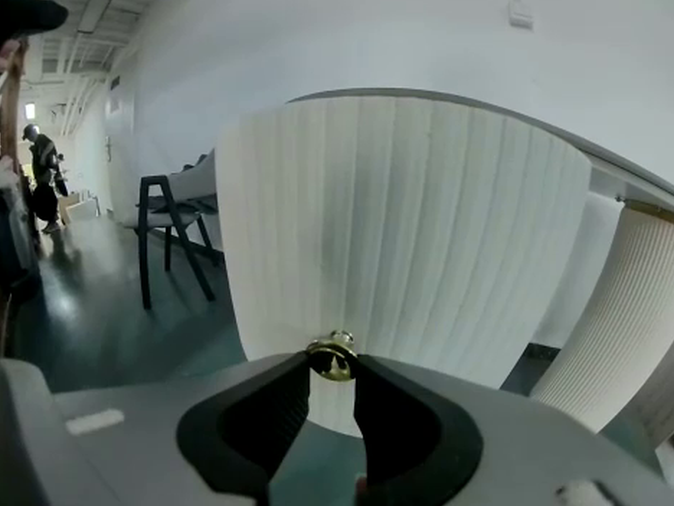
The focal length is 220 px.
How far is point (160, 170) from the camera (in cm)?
144.3
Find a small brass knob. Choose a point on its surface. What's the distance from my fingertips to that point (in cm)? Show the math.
Where the fingertips would meet: pixel (322, 349), depth ≈ 10.7 cm
Small brass knob: pixel (333, 355), depth ≈ 10.1 cm
Ahead = object depth − fingertip depth = 10.1 − 10.7 = -0.6 cm
Right of the fingertips ≈ 0.6 cm
Down from the fingertips ≈ 0.1 cm
Distance = √(ahead² + right² + down²) = √((-0.6)² + 0.6² + 0.1²) = 0.9 cm
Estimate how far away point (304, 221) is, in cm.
10.4
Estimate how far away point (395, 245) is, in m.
0.100
